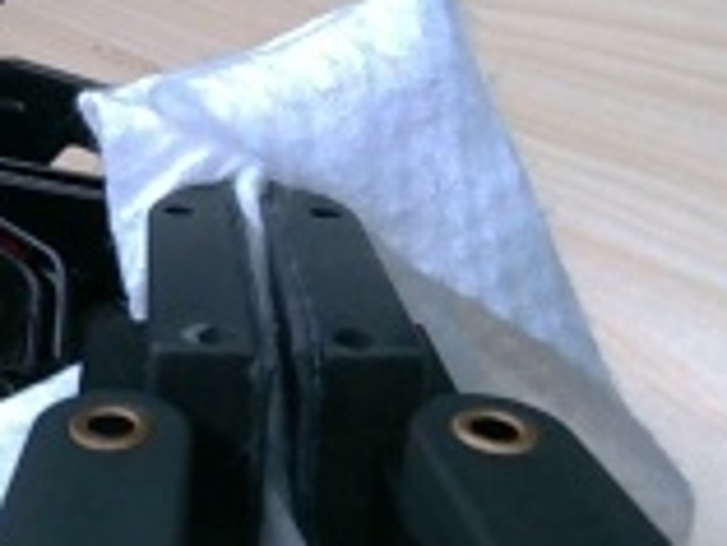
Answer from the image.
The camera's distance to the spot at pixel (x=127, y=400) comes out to 0.070 m.
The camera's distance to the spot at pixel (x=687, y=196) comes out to 0.277 m.
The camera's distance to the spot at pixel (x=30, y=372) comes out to 0.135 m.
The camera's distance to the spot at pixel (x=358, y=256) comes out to 0.093 m.
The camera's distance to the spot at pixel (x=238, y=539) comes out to 0.078 m.
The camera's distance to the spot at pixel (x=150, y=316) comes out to 0.078 m.
